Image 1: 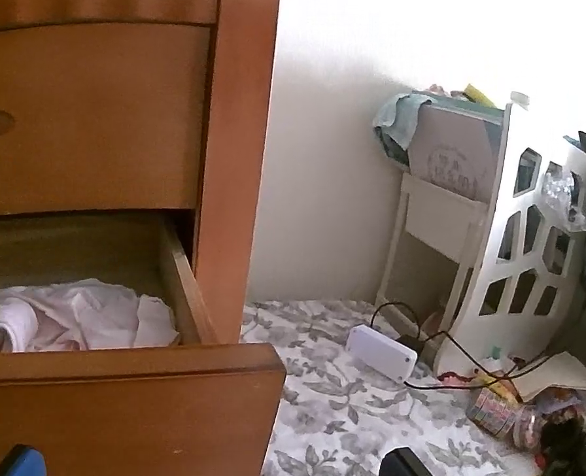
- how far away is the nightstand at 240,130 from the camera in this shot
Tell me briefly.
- I'd estimate 0.298 m.
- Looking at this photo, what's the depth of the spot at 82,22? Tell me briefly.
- 0.234 m from the camera.
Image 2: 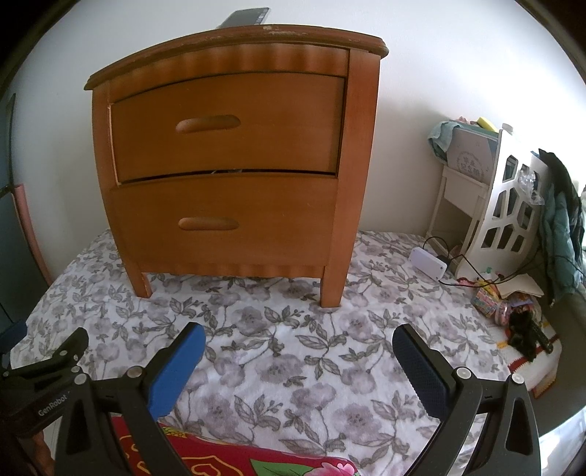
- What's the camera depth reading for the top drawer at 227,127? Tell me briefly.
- About 0.271 m from the camera.
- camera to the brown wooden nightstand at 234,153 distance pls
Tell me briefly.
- It's roughly 0.292 m from the lens.
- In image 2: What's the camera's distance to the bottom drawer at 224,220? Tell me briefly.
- Around 0.332 m.
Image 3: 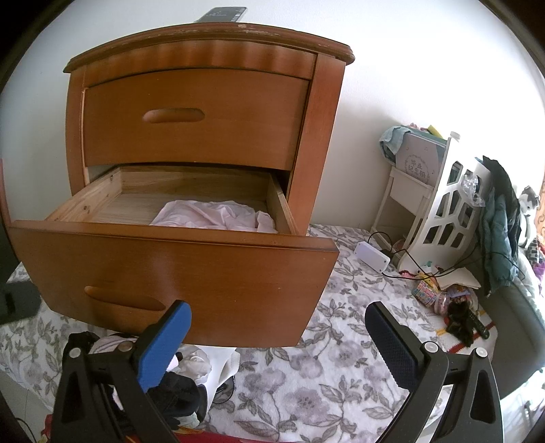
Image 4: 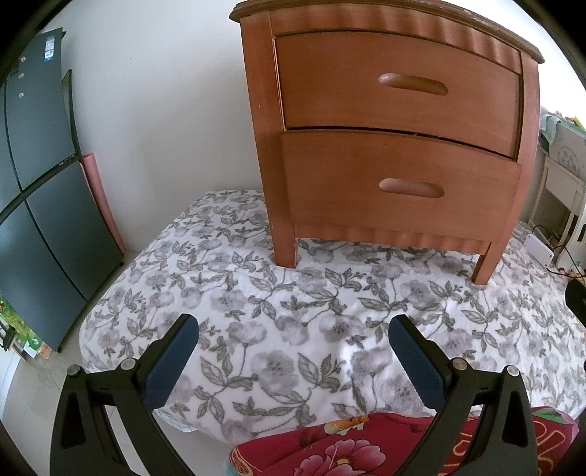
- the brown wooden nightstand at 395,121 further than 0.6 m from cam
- no
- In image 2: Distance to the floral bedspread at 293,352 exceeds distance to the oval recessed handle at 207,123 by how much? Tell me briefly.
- About 0.103 m further away.
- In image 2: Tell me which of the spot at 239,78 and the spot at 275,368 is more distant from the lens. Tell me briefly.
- It would be the spot at 275,368.
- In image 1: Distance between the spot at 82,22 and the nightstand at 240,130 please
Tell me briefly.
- They're about 0.145 m apart.
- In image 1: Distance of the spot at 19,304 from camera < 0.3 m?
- yes
